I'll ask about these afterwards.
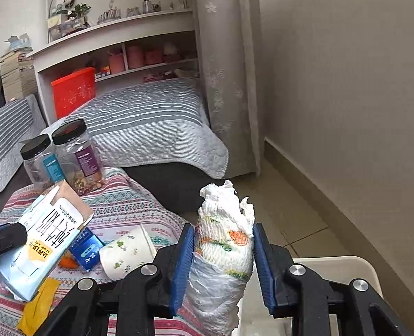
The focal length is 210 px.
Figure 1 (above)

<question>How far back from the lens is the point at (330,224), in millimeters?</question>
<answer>~612 mm</answer>
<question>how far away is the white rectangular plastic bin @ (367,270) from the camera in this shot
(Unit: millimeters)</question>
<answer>~236 mm</answer>
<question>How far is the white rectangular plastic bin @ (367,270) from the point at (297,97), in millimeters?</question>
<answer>~610 mm</answer>
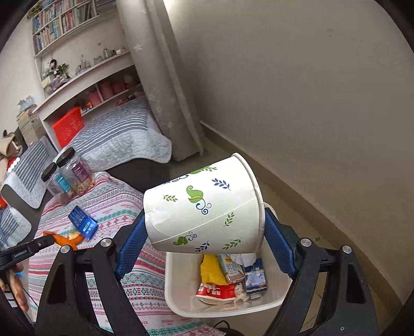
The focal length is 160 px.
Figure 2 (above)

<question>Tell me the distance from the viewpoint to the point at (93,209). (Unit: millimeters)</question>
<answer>~403 mm</answer>
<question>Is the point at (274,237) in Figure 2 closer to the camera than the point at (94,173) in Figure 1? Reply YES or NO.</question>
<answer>YES</answer>
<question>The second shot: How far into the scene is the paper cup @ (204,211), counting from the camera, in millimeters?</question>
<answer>~101 mm</answer>
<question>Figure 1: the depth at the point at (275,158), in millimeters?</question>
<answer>~914 mm</answer>
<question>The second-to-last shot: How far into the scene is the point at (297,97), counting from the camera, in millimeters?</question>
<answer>~680 mm</answer>
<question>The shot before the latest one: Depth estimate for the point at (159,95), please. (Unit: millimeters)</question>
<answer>~688 mm</answer>
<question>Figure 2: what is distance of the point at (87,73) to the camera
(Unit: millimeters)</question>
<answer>~681 mm</answer>
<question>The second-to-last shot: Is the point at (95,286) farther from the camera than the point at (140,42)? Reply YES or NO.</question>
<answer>NO</answer>
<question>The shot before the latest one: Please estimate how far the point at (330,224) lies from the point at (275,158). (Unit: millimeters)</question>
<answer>~399 mm</answer>
